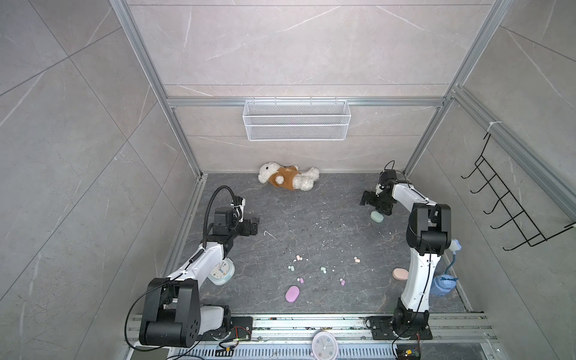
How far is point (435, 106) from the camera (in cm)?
95.9
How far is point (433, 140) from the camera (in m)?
1.072
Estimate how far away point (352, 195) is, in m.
1.139
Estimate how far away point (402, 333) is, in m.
0.695
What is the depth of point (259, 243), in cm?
96.2
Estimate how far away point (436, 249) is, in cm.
59.8
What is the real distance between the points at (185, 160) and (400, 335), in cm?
120.1
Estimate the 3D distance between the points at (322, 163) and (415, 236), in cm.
70.5
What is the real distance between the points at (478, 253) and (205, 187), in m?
1.238
